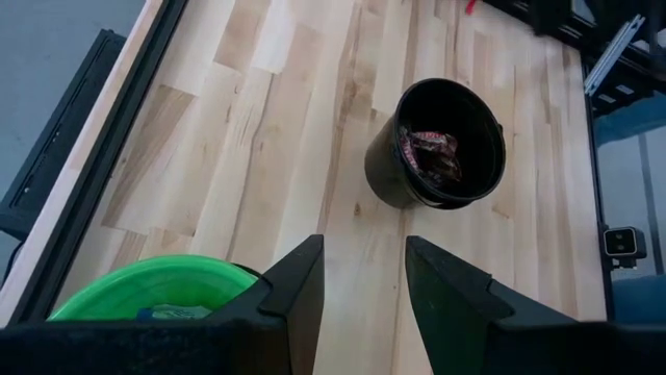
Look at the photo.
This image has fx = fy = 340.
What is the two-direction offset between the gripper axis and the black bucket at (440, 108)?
Right by 122 millimeters; up by 7 millimeters.
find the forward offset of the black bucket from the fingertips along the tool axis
~342 millimeters.
